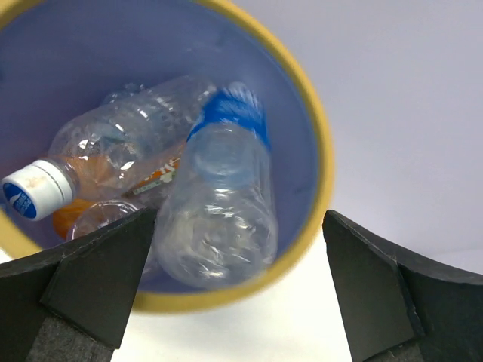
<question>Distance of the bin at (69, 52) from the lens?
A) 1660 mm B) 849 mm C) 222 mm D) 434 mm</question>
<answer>C</answer>
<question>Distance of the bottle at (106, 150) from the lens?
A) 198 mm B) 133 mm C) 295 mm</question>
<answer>A</answer>
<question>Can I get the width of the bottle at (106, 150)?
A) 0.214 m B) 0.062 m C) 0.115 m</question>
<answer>B</answer>
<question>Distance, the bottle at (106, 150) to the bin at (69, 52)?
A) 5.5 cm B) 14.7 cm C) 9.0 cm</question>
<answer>C</answer>
